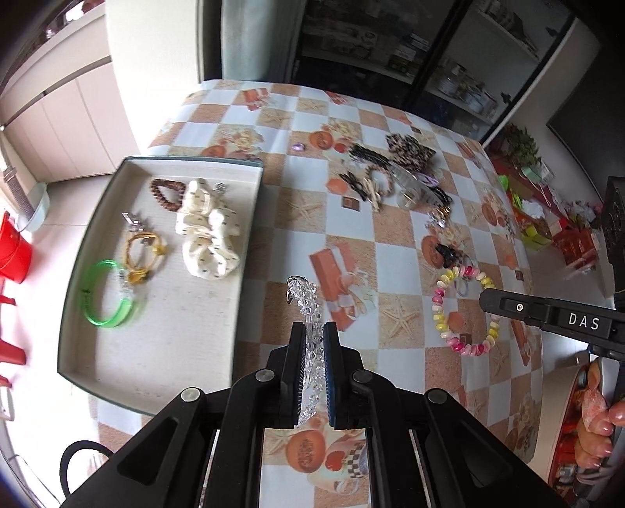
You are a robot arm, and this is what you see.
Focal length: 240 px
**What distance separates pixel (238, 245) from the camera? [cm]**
That's 25.9 centimeters.

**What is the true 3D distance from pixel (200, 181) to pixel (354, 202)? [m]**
Around 0.201 meters, point to point.

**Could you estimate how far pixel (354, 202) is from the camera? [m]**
That's 0.321 meters.

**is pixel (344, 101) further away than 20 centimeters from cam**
yes

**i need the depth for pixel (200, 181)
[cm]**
Approximately 20.8 centimeters.

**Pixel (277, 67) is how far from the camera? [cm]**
Close to 48.6 centimeters.

